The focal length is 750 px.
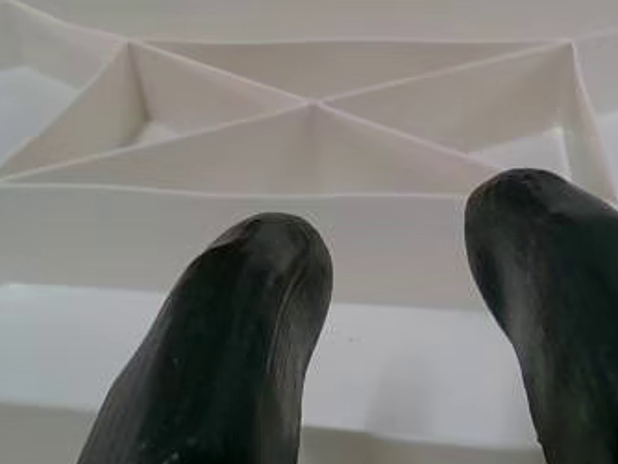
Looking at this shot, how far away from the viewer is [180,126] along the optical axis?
0.850 ft

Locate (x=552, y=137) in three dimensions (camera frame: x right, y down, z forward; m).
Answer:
(0.077, -0.030, 0.231)

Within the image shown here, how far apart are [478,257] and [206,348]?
46mm

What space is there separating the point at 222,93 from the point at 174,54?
0.105ft

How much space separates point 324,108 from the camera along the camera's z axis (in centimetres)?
20.5

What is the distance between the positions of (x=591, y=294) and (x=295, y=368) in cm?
3.0

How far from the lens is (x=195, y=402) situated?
0.06 meters

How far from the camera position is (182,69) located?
0.26m

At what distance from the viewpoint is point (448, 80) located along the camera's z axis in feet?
0.74

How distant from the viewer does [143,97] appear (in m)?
0.27

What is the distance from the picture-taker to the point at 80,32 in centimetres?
30.7

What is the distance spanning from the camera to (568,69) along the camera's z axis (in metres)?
0.23

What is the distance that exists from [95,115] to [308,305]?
0.19 meters

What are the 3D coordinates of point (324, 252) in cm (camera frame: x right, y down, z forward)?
(0.2, 0.2, 9.9)

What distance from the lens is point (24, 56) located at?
33.5cm

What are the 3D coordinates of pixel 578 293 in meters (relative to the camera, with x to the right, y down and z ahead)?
(0.025, 0.005, 0.068)
